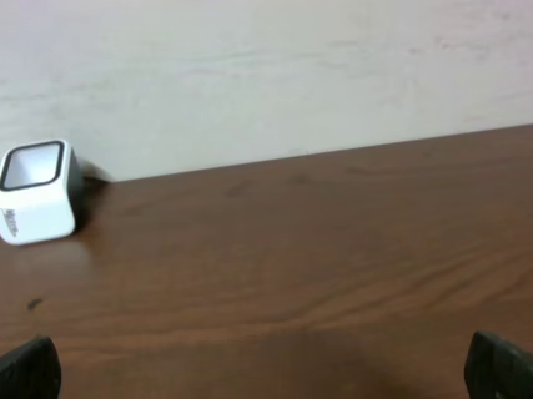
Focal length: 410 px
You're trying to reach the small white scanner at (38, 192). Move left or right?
left
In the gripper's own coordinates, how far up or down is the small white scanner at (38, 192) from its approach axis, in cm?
down: 8.9
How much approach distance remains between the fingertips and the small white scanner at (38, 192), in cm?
36.2
